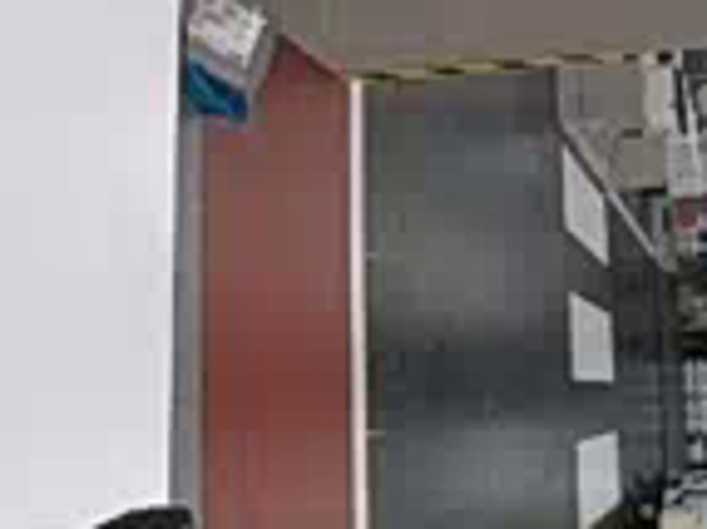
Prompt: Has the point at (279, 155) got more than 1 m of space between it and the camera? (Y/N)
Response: Y

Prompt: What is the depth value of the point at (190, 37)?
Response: roughly 2.19 m

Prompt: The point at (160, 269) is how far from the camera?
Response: roughly 0.57 m

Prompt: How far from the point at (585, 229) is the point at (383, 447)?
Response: roughly 4.61 m

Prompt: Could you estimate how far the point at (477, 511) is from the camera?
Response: roughly 4.39 m

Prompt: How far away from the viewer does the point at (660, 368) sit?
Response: roughly 11.54 m

